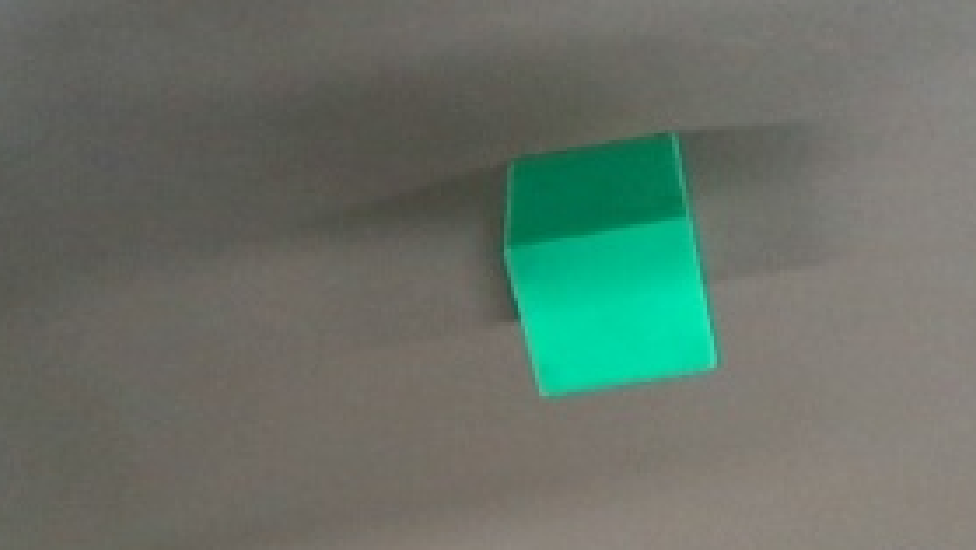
how wide the green cube is?
=> 3.6 cm.
